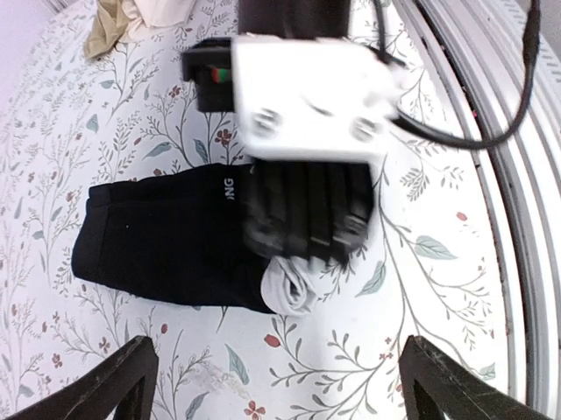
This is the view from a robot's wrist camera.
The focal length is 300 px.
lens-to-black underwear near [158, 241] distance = 8in
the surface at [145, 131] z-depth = 11in
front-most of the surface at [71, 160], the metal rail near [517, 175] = The metal rail near [517, 175]
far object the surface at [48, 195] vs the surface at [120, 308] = The surface at [48, 195]
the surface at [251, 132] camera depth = 3in
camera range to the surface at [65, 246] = 10in
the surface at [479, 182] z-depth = 7in
